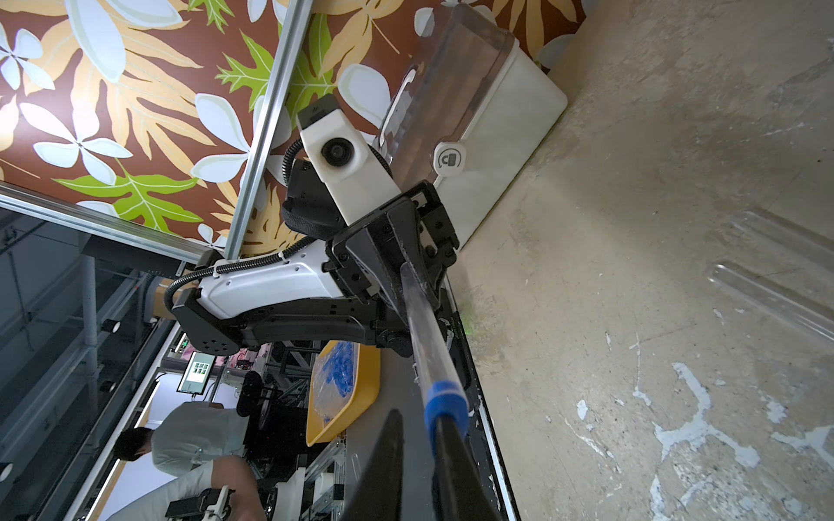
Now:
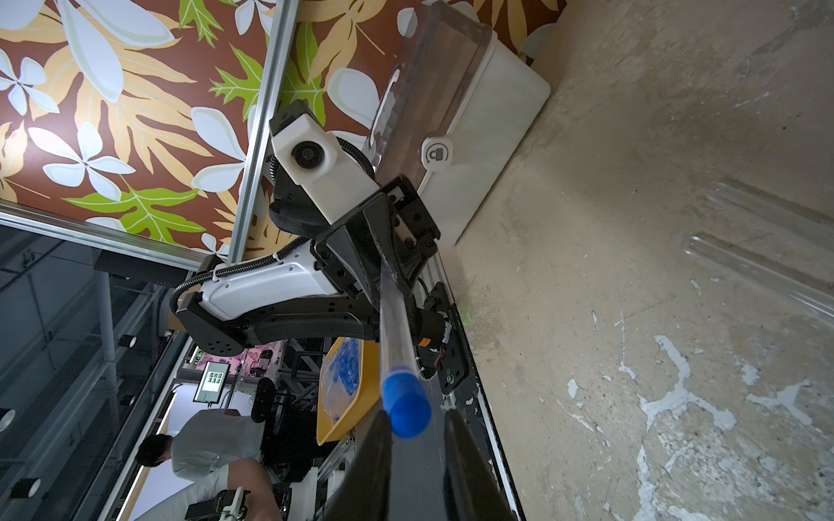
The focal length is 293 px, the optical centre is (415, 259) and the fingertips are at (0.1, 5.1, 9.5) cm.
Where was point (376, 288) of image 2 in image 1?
[401, 297]
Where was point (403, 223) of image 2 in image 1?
[426, 230]
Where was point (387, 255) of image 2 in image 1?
[414, 264]
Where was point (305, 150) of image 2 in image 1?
[335, 147]
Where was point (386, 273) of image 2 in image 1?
[411, 281]
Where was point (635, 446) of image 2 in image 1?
[648, 475]
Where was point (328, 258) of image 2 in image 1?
[345, 261]
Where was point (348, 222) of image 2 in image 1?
[369, 226]
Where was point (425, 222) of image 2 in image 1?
[446, 231]
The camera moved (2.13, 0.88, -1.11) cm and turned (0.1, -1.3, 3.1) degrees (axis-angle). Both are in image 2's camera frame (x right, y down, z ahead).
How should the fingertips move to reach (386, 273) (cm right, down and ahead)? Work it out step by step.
In image 1: (411, 281)
Lens distortion: small
With the camera's turn undone = (411, 281) rotated by (-0.1, 1.3, -3.1) degrees = (419, 282)
Disparity in x = 419 - 386 = 33 px
Pixels from centre = 419 - 415 = 4 px
Depth = (focal length × move right - pixels from centre × move ahead) / disparity = (293 × 2.13 - 4 × (-1.11)) / 33 = (624.09 - (-4.44)) / 33 = 628.53 / 33 = 19.0 cm
Right of the camera = (x - centre x) × depth / focal length = (386 - 415) × 19.0 / 293 = -1.9 cm
Down from the camera = (y - centre y) × depth / focal length = (273 - 259) × 19.0 / 293 = 0.9 cm
From the fingertips = (right, down, depth) - fingertips = (-1.9, 0.9, 19.0) - (0.1, 5.1, 9.5) = (-2.0, -4.2, 9.5) cm
Between the fingers? no
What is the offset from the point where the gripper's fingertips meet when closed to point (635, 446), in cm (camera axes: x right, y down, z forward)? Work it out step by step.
In image 1: (648, 475)
Lens distortion: small
With the camera's turn undone = (648, 475) rotated by (-0.1, 1.3, -3.1) degrees = (671, 467)
Disparity in x = 671 - 635 = 36 px
Pixels from centre = 671 - 415 = 256 px
Depth = (focal length × move right - pixels from centre × move ahead) / disparity = (293 × 2.13 - 256 × (-1.11)) / 36 = (624.09 - (-284.16)) / 36 = 908.25 / 36 = 25.2 cm
Right of the camera ≈ 19.0 cm
Down from the camera ≈ 15.0 cm
From the fingertips = (right, down, depth) - fingertips = (19.0, 15.0, 25.2) - (0.1, 5.1, 9.5) = (18.9, 9.9, 15.7) cm
Between the fingers? no
